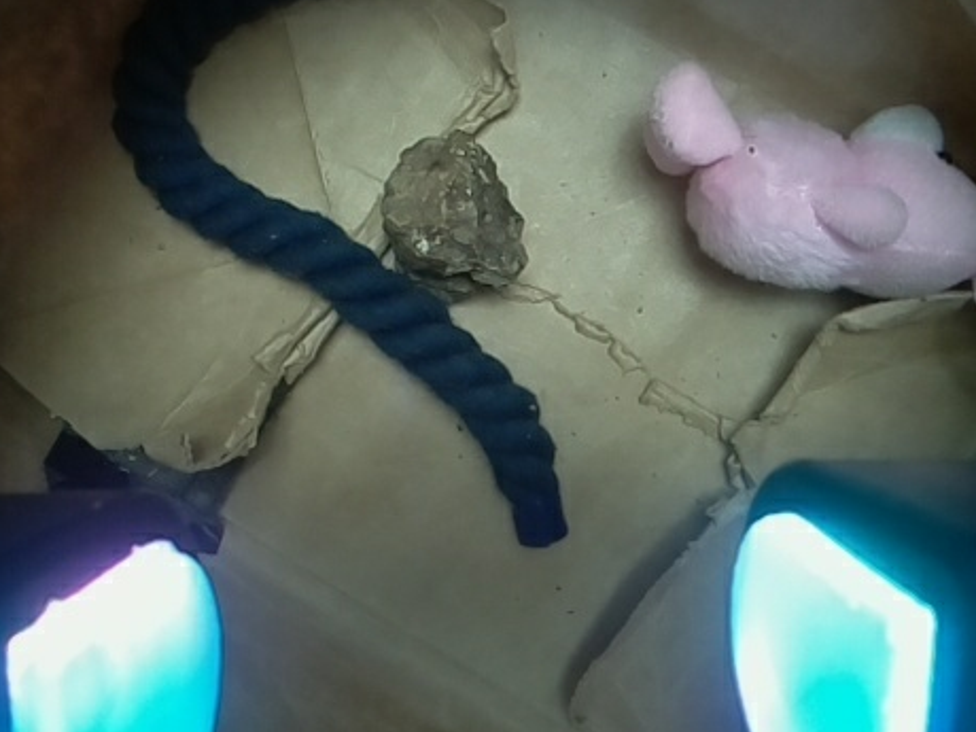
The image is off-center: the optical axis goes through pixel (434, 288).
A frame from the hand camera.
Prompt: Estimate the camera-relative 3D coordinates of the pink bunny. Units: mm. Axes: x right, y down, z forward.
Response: 76, -16, 133

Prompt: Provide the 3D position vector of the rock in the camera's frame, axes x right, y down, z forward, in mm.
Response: 4, -17, 155

